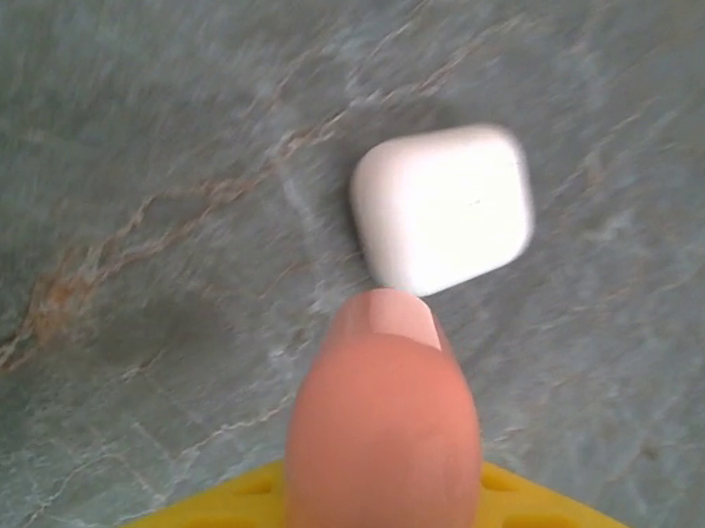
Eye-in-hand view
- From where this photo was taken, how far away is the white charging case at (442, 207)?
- 15.0 cm
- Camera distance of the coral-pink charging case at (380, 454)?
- 5.0 cm
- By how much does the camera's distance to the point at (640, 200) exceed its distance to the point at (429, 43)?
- 6.2 cm
